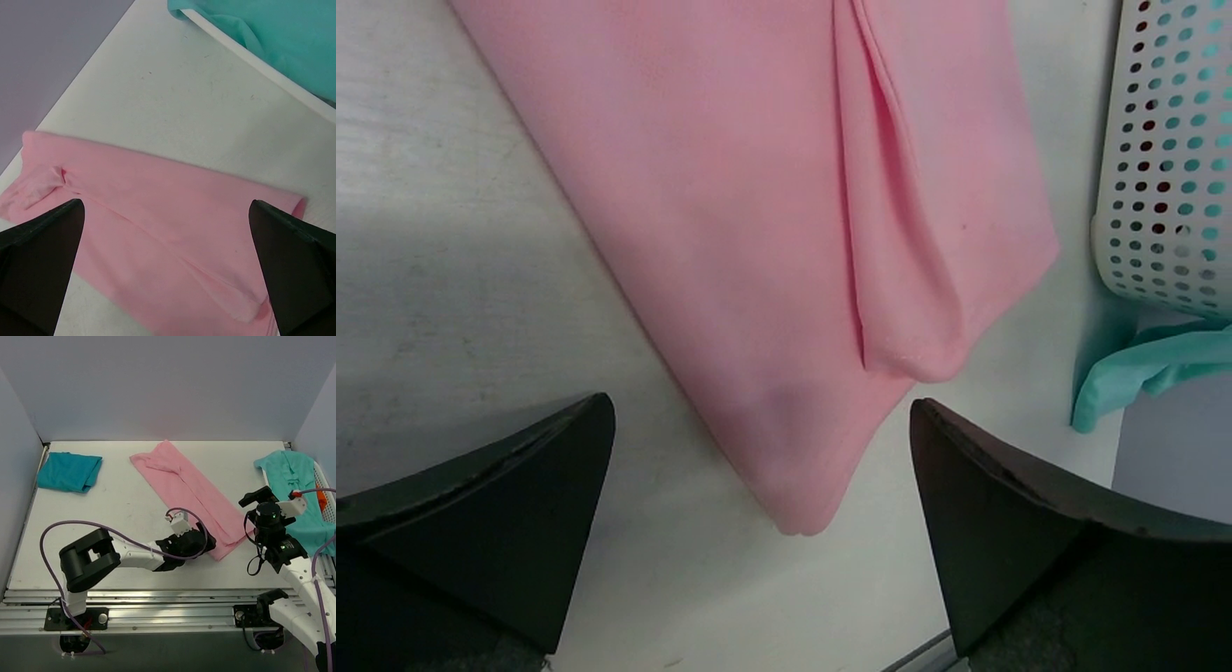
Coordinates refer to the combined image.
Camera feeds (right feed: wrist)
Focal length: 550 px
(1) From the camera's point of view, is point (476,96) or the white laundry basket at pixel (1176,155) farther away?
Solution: white laundry basket at pixel (1176,155)
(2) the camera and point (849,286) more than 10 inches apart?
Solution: Nope.
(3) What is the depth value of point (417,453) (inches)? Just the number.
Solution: 4.9
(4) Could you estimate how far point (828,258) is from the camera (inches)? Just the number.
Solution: 7.9
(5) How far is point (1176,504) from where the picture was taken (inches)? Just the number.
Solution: 19.3
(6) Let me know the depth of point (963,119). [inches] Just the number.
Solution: 9.3
